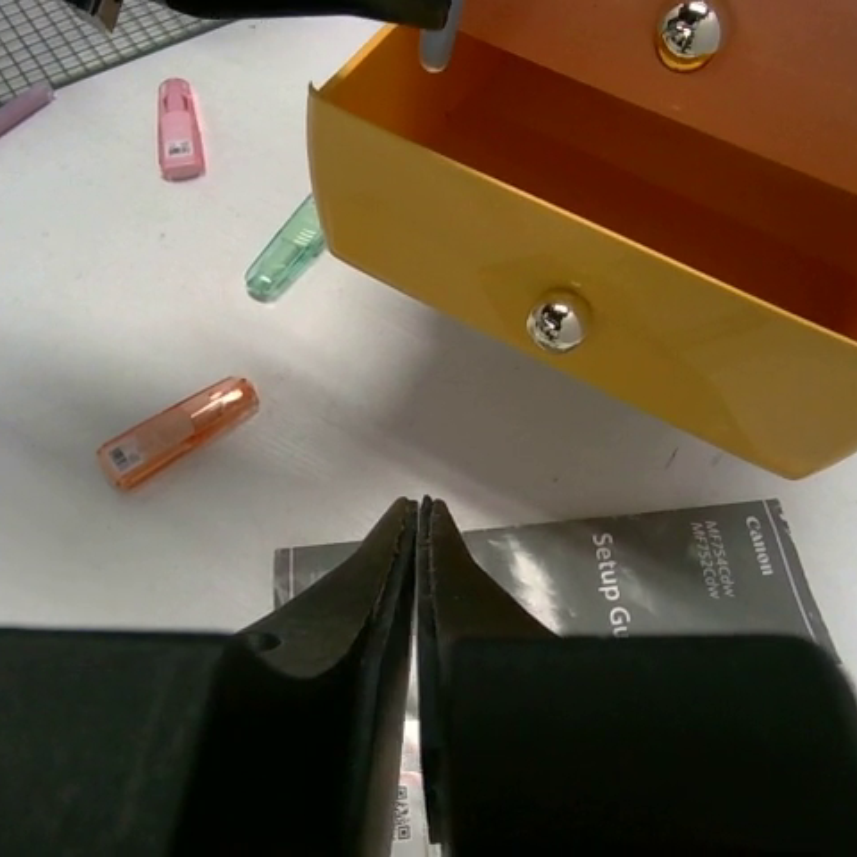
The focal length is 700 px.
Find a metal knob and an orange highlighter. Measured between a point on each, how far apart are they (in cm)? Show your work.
Metal knob: pixel (688, 43), depth ≈ 20.6 cm
Orange highlighter: pixel (145, 450), depth ≈ 35.1 cm
Offset in the image plane ≈ 25.6 cm
Depth offset = 35.1 - 20.6 = 14.5 cm
Total distance = √(offset in the image plane² + depth offset²) = √(25.6² + 14.5²) = 29.4 cm
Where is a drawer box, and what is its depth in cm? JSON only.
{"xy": [763, 304], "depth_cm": 20.8}
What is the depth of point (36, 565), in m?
0.336
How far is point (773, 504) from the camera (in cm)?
36.0
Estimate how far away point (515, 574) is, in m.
0.338
